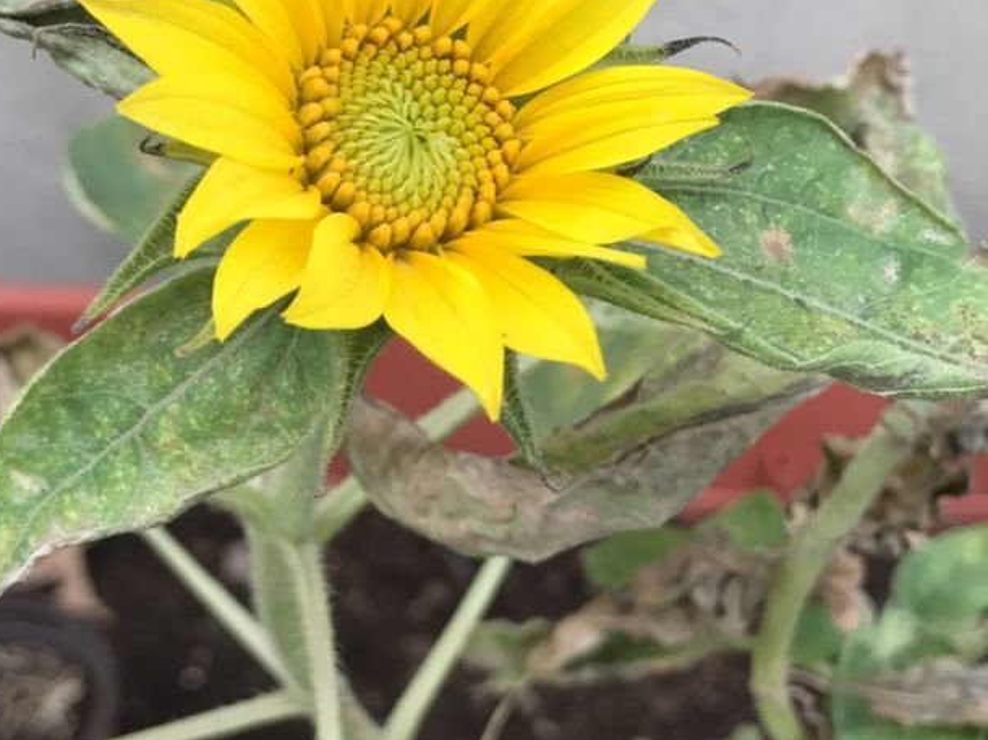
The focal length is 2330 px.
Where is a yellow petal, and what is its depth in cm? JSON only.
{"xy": [619, 115], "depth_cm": 37.8}
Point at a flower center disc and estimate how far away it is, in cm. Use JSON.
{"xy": [405, 135], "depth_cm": 38.0}
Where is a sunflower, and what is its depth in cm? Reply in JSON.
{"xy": [413, 91], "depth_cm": 39.8}
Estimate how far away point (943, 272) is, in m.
0.387
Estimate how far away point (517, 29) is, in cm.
39.6
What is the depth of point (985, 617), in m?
0.540
